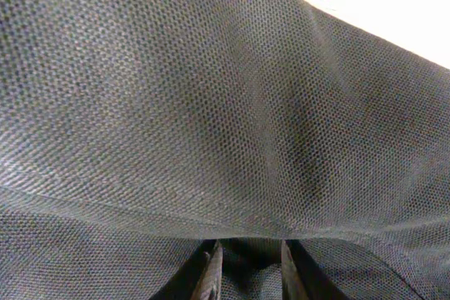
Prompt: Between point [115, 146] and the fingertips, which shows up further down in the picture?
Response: In the picture, the fingertips appear further down.

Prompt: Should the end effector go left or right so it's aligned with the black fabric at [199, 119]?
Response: I'm going with left.

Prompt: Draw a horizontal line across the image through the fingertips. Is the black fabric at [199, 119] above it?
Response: Yes.

